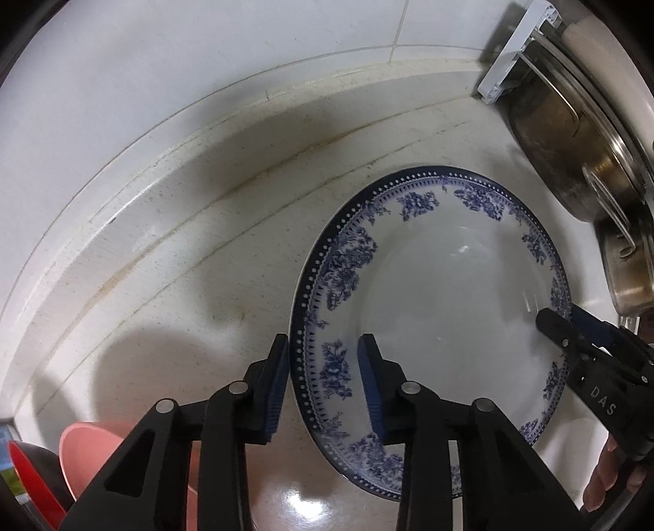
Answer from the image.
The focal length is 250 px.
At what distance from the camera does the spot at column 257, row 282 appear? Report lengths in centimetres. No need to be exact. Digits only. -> 13
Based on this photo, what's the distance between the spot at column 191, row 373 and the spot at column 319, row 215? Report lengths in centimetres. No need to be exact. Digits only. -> 11
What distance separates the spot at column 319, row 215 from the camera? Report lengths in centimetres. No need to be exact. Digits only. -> 14
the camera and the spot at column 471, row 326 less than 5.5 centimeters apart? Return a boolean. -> false
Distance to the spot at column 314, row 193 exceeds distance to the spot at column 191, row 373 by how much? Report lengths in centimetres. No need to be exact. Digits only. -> 3
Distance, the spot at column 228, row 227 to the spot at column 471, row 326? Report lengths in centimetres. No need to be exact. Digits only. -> 15
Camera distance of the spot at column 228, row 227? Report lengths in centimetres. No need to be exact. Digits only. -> 13
